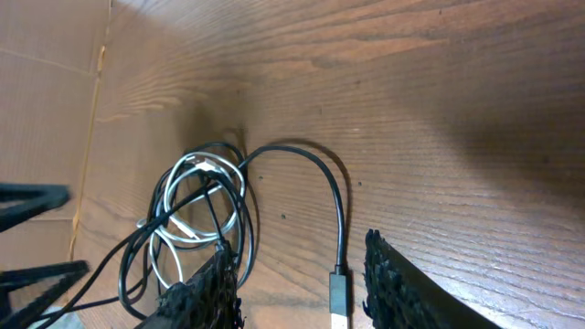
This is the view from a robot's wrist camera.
How far is the spot at pixel <239, 152> from where the picture was taken (millimetres)? Format: JSON -> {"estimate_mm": 306}
How far is the spot at pixel <28, 229> from me, looking through this camera (millimetres)? Format: JSON -> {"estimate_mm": 702}
depth of the spot at pixel <277, 162> relative to the spot at pixel <453, 138>, how much more
Measure in millimetres. Format: JSON -> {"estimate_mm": 99}
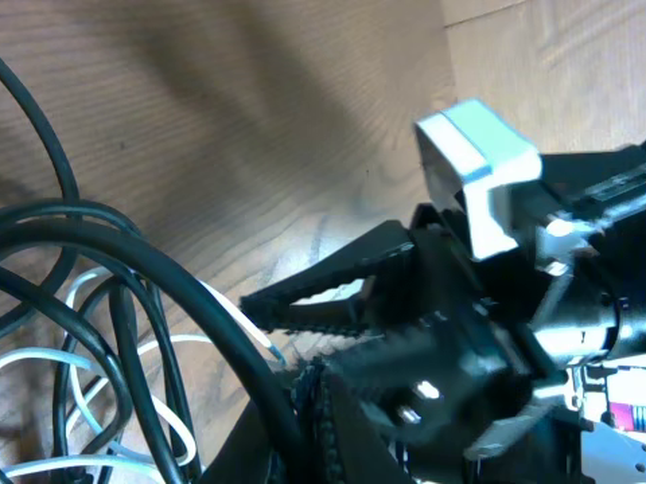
How far is the spot at pixel <58, 401> from where the picture was taken (millimetres)? Format: JSON -> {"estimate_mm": 173}
How far is the spot at pixel <4, 100> from me, looking through this camera (millimetres)? Format: JSON -> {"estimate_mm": 168}
depth of the spot at pixel <273, 272> relative to the spot at pixel <385, 409>, how much more
Measure in millimetres. Format: JSON -> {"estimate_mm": 155}
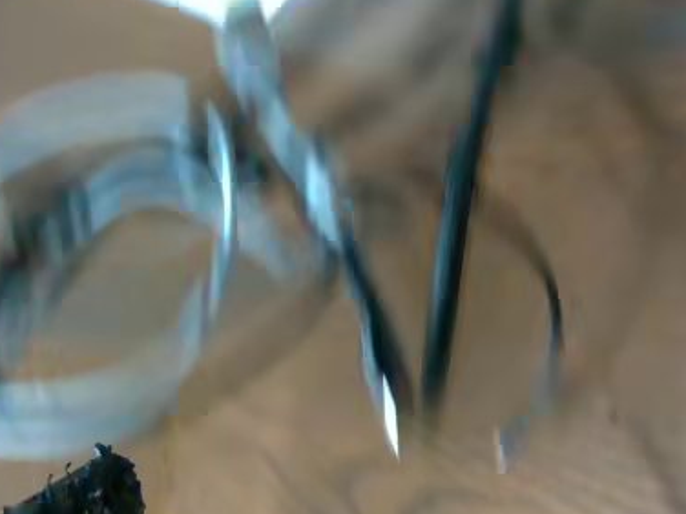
How far is the spot at pixel <502, 123> from where the picture was taken (millimetres)? Format: JSON -> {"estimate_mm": 366}
How far is the spot at pixel <548, 407> from me, looking through this camera (millimetres)? Format: JSON -> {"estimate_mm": 290}
depth of the spot at pixel <504, 374> relative to the spot at pixel <666, 367>, how much more
Measure in millimetres. Format: JSON -> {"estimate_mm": 87}
